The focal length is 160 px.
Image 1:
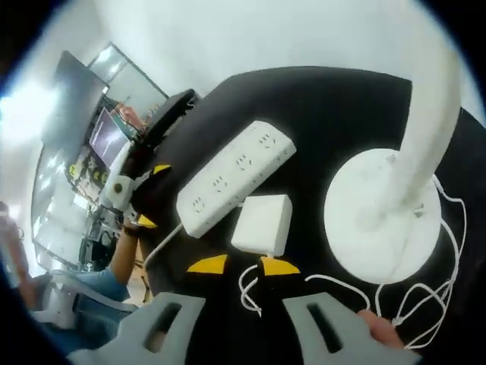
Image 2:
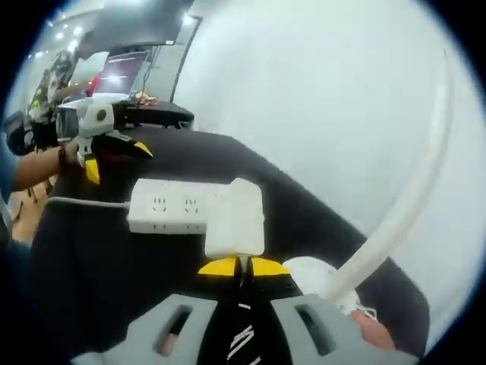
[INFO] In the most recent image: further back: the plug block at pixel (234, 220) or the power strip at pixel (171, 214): power strip
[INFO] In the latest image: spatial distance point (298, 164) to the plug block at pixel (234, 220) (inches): 18.6
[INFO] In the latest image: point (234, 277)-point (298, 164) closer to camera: point (234, 277)
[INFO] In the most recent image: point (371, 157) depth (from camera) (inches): 13.1
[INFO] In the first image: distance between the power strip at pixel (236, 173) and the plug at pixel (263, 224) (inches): 3.5
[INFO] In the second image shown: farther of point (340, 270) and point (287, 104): point (287, 104)
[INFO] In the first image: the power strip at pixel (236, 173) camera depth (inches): 8.5
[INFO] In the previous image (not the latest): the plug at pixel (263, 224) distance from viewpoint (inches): 6.0
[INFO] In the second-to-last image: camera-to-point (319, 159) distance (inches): 7.6
